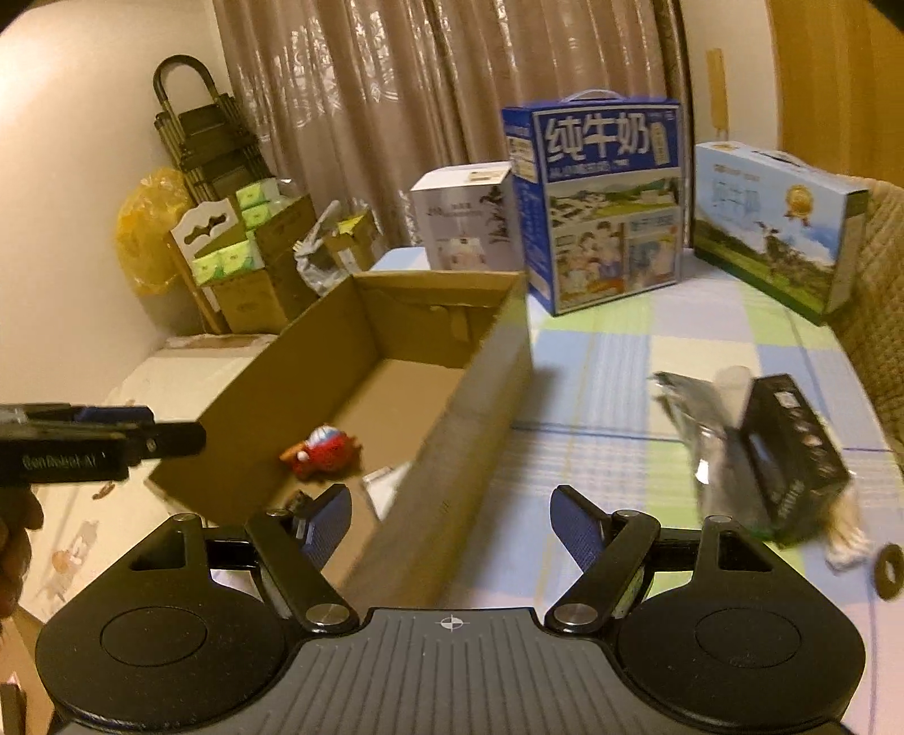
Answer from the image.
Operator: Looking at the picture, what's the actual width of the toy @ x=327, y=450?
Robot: 4.4 centimeters
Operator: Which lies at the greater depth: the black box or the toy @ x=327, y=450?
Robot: the toy
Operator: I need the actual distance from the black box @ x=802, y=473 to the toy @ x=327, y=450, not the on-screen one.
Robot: 41.0 centimeters
